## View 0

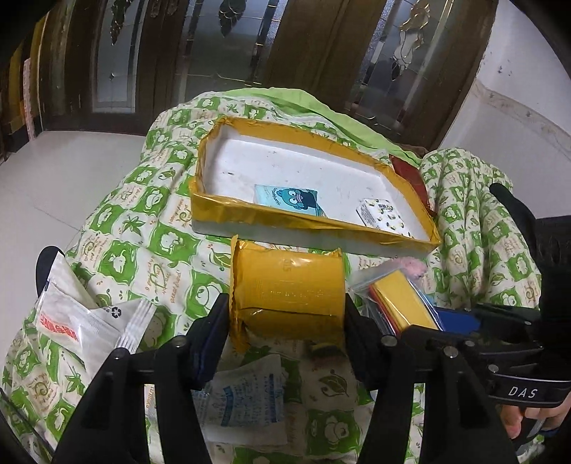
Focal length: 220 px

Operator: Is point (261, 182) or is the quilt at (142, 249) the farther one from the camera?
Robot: point (261, 182)
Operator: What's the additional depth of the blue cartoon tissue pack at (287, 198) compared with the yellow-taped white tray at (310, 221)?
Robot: 4.0 cm
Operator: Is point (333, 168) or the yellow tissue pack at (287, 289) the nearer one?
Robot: the yellow tissue pack at (287, 289)
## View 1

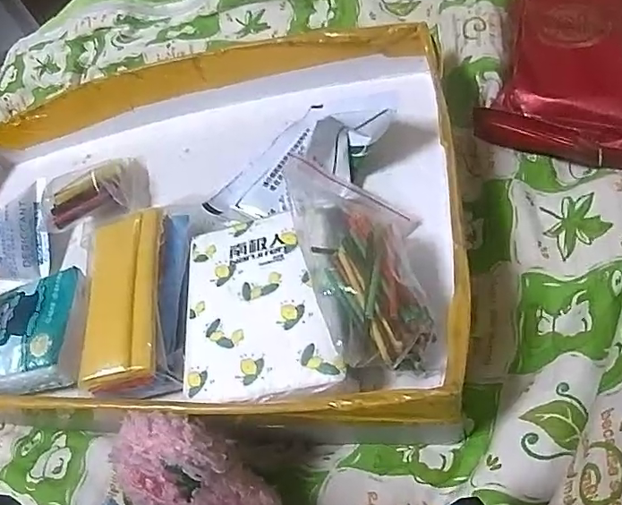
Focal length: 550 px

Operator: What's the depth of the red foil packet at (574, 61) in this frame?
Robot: 21.1 cm
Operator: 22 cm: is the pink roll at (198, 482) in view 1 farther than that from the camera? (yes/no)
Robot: no
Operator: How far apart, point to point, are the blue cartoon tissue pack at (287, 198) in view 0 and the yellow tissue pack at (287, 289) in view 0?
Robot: 13.0 cm
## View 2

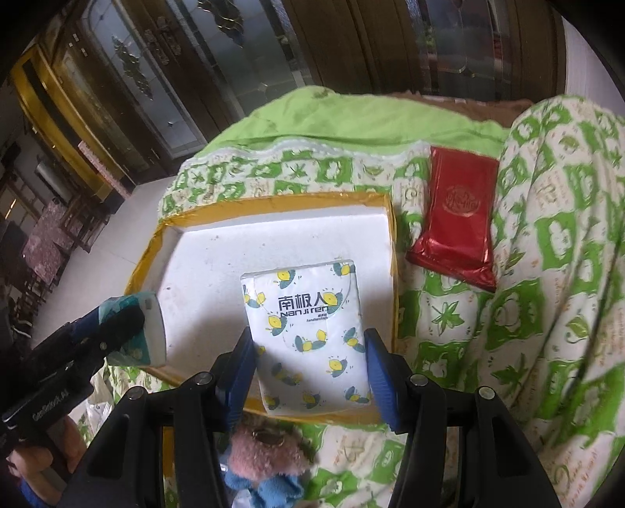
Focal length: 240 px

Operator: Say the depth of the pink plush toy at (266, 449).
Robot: 12.8 cm
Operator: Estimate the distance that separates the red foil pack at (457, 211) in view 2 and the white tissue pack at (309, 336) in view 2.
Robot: 17.2 cm
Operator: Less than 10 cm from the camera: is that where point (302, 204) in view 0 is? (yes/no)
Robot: no
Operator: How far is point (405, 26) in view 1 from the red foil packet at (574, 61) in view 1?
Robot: 7.9 cm
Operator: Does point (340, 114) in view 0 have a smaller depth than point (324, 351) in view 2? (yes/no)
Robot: no
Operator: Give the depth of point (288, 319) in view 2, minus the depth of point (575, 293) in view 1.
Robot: -6.8 cm
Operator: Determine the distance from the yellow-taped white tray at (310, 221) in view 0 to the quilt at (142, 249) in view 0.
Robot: 13.9 cm
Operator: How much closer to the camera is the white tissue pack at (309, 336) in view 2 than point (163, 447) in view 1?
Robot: 3.0 cm
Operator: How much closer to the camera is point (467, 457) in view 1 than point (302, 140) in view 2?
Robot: 11.7 cm
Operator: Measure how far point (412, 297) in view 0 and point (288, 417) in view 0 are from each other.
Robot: 12.4 cm
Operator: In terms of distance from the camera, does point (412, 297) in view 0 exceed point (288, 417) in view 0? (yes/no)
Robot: yes
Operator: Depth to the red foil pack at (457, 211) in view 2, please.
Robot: 17.8 cm
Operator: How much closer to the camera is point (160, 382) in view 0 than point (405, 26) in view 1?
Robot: 19.6 cm
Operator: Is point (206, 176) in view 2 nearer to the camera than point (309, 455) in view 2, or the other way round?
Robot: point (309, 455) in view 2
